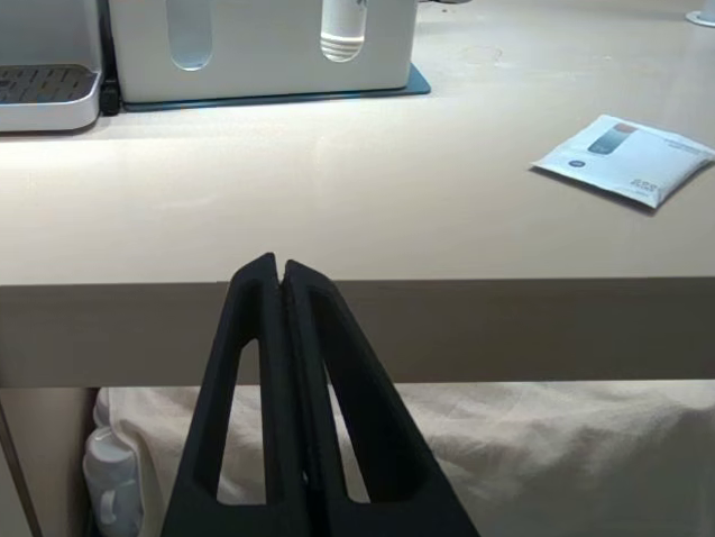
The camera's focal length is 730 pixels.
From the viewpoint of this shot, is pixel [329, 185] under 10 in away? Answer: No.
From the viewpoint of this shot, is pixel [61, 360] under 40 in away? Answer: Yes.
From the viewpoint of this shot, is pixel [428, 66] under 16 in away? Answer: No.
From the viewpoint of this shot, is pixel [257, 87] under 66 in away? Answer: Yes.
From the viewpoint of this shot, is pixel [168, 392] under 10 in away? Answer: No.
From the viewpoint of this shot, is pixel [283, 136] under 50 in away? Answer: Yes.
